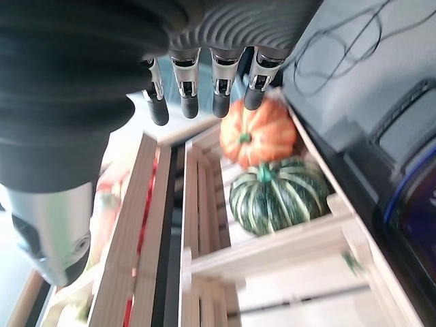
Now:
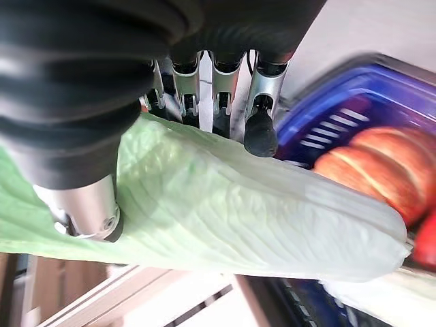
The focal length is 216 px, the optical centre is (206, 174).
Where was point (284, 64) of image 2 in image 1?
on the gripper
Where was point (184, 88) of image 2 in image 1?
moved
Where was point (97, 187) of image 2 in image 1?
on the gripper
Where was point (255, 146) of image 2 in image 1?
moved
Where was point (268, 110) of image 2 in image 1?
moved
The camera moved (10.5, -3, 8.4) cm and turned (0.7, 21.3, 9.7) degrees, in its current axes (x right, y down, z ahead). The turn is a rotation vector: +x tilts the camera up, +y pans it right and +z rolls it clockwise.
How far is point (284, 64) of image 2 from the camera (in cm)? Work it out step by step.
Match in image 1: it moves with the camera, so can't triangulate
Depth by eye: about 10.2 cm
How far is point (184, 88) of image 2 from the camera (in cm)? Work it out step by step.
Match in image 1: it moved, so can't triangulate
Depth by eye: about 12.6 cm
